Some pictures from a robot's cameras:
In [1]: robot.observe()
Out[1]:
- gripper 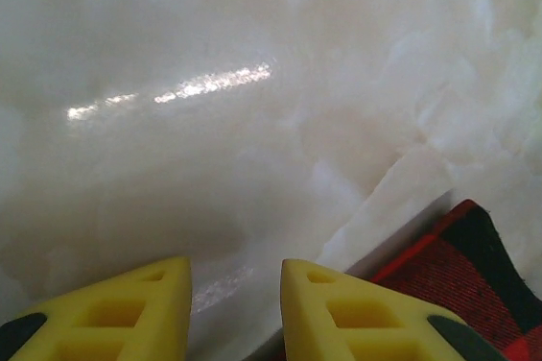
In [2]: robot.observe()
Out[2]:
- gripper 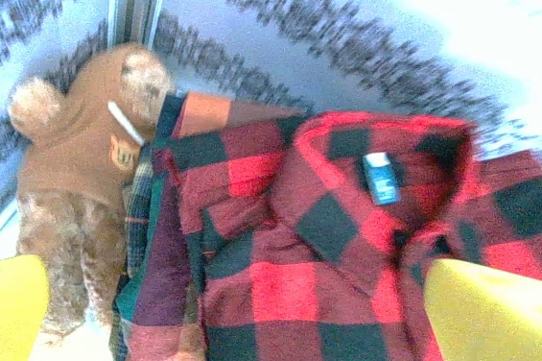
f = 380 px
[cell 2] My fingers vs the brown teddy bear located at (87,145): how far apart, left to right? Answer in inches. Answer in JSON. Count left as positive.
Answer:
{"left_in": 5.3}
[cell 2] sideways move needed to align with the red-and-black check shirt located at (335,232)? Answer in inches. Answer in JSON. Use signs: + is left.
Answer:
{"left_in": -2.3}
